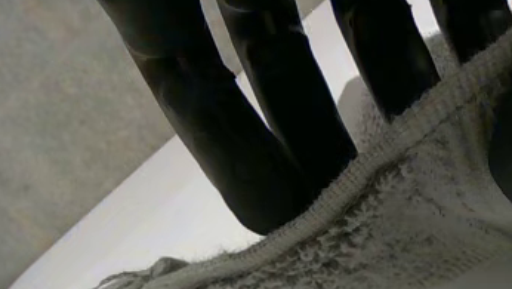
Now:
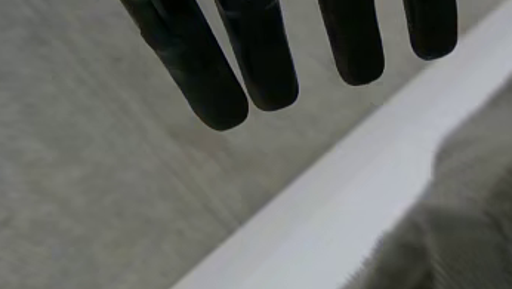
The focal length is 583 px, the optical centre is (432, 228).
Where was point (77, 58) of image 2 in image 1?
out of view
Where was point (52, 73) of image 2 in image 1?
out of view
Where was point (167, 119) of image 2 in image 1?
out of view
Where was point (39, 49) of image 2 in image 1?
out of view
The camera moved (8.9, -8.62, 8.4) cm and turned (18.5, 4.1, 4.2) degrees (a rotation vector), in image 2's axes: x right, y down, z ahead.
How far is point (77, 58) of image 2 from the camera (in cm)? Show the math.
Match in image 1: out of view, so can't triangulate
Depth by eye ≈ 54.1 cm
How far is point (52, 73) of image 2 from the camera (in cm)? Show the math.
Match in image 1: out of view, so can't triangulate
Depth by eye ≈ 53.0 cm
